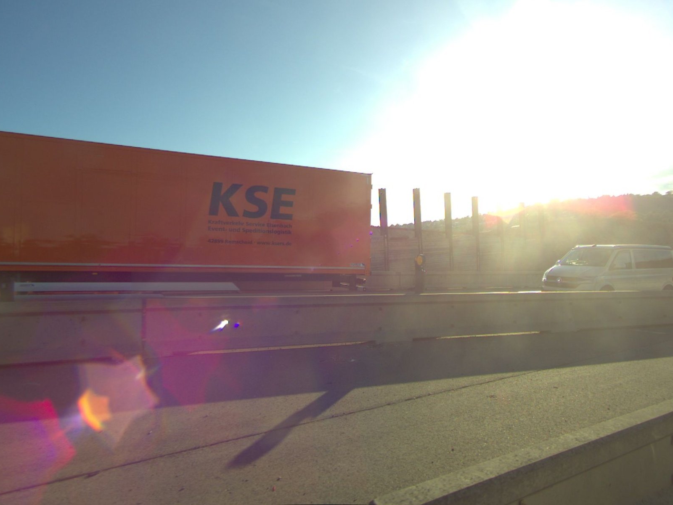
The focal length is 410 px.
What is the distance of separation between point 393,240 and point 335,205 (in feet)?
7.55

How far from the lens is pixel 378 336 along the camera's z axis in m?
7.12

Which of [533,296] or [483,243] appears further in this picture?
[483,243]

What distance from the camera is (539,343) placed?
7222 mm

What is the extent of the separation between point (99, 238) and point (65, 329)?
211 inches

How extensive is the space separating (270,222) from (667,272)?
519 inches

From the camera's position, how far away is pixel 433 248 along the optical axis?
97.6 ft

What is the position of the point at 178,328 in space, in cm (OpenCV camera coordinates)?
(-233, 108, 603)

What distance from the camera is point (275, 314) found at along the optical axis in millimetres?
6562

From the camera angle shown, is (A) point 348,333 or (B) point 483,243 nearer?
(A) point 348,333

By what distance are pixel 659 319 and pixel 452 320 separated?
230 inches

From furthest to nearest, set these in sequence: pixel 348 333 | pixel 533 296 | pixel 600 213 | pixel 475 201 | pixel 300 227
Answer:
pixel 600 213, pixel 475 201, pixel 300 227, pixel 533 296, pixel 348 333

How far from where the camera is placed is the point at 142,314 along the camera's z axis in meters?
5.96

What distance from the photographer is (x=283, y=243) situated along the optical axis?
12086 mm

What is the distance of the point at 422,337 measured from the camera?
293 inches

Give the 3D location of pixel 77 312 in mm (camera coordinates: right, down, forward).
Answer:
(-3519, 787, 5550)

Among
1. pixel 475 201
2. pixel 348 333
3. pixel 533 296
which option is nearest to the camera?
pixel 348 333

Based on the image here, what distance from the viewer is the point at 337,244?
12.8m

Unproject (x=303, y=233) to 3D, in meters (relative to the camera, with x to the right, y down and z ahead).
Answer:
(-0.98, -0.54, 12.32)

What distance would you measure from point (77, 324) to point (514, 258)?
34.5 m

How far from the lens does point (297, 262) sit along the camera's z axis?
12.2 m

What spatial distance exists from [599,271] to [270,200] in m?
10.3

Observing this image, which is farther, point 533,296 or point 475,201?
point 475,201
